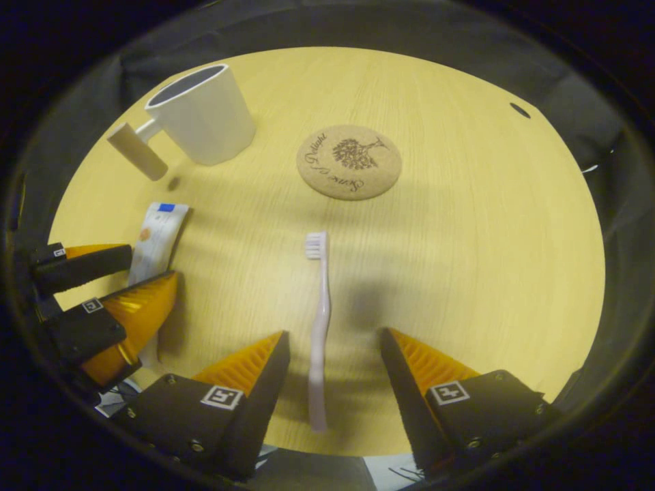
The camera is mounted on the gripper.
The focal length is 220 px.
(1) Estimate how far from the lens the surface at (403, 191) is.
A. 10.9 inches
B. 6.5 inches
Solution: B
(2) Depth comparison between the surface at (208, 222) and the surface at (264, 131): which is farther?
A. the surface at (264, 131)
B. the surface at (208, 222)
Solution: A
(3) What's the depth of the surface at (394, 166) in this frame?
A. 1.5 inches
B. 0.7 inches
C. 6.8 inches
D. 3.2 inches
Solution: C
